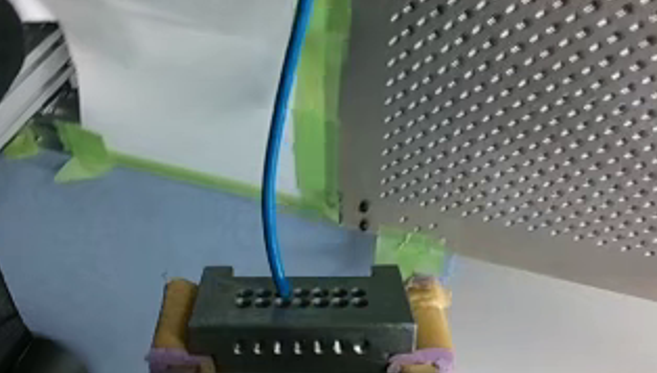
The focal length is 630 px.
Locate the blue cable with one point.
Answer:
(275,151)

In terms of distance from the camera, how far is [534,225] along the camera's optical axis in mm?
589

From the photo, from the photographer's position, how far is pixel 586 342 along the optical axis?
706 millimetres

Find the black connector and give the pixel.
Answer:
[285,317]

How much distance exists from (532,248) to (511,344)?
19.5 cm

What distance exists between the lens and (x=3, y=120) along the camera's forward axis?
2.050 feet

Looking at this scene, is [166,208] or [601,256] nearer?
[601,256]

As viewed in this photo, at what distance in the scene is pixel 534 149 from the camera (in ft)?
1.72

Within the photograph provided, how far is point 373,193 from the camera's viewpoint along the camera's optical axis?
24.60 inches

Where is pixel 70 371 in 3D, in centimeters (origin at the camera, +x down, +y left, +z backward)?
(30.5, 42.6, -101.0)

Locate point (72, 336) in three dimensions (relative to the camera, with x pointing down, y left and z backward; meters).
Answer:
(0.242, 0.414, -0.992)

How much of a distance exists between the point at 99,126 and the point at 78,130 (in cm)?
3.7

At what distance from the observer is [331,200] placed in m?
0.65

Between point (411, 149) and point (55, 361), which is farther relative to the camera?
point (55, 361)

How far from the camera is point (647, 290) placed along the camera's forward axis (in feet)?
1.98

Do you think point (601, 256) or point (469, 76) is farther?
point (601, 256)

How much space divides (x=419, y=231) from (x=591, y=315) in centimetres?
20.3

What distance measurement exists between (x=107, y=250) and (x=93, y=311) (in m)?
0.15

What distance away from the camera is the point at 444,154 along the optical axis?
1.838 feet
